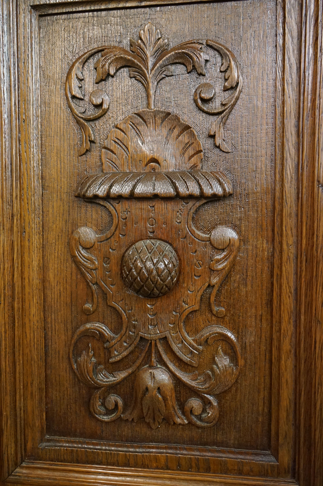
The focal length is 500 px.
Camera distance of the spot at 76,240? Answer in cm.
=> 55.2 centimetres
Camera distance of the spot at 84,233? Answer in cm.
=> 55.1 centimetres
Camera distance of the crosshatched carved ball? Answer in cm.
=> 53.1 centimetres
Camera distance of the carved scallop shell? Answer in cm.
=> 54.1 centimetres
Camera distance of the spot at 134,331? Answer in cm.
=> 55.0 centimetres
Camera distance of the spot at 151,316? Answer in cm.
=> 54.8 centimetres
